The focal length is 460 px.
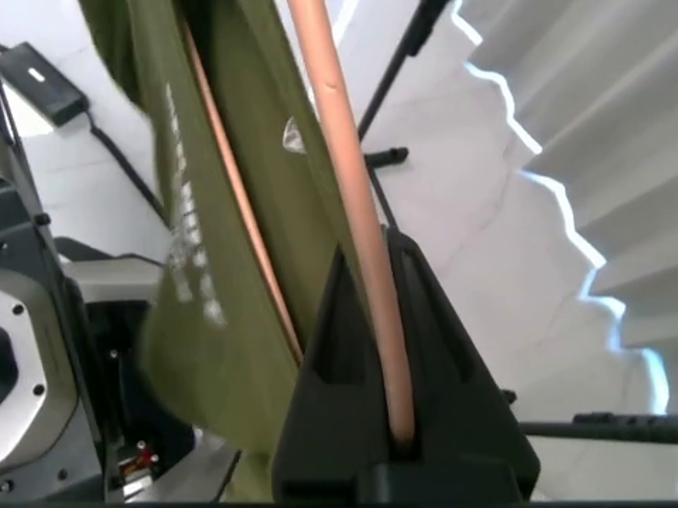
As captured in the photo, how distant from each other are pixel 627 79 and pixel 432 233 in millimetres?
614

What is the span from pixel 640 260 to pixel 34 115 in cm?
157.5

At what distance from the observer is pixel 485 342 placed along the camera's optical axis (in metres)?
1.208

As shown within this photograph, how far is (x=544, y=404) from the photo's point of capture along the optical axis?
119.7 cm

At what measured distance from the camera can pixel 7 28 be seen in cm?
112.4

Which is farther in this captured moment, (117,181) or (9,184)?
(117,181)

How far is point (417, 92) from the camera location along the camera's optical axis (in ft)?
4.649

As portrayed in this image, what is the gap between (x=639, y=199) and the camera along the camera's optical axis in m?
1.193

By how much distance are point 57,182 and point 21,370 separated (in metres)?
0.887

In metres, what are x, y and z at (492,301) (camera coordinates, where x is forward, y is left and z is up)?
(1.254, -0.420, -0.129)

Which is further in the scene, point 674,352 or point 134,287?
point 674,352

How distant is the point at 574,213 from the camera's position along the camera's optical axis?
4.574ft

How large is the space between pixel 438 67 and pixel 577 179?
0.559 metres

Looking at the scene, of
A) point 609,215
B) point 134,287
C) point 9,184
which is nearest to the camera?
point 9,184

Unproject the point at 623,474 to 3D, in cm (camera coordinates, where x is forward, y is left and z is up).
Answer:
(119.5, -75.1, -58.4)

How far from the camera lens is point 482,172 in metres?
1.386

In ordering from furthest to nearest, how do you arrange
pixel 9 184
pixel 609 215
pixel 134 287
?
pixel 609 215, pixel 134 287, pixel 9 184

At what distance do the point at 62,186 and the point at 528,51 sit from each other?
134.6 cm

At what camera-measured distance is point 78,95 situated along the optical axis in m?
1.073

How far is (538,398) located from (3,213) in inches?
48.36

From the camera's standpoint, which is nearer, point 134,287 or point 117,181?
point 134,287

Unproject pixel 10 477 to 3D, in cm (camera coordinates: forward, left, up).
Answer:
(30.0, 22.0, -15.0)

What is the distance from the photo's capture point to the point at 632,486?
1191 mm
